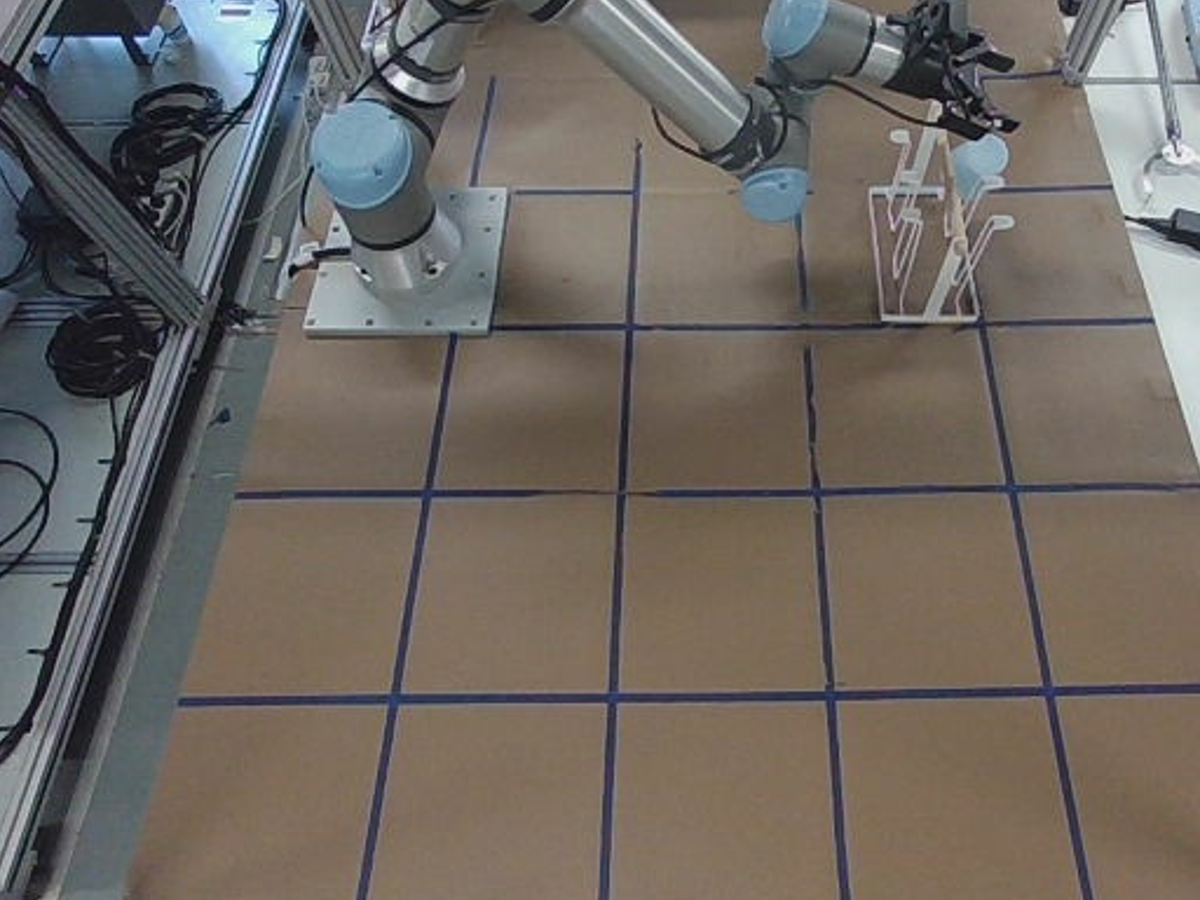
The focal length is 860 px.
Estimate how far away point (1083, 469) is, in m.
1.070
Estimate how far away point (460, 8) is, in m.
0.967
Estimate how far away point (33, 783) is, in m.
1.507
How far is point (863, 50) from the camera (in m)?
0.974
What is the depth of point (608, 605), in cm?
99.7
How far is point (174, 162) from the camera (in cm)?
219.7
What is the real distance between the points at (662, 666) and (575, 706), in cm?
10.2
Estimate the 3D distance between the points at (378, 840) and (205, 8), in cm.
247.9
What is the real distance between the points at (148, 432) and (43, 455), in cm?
20.4
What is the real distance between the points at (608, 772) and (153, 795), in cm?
47.5
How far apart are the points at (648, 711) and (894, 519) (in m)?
0.362
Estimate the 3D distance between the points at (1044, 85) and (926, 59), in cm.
52.4
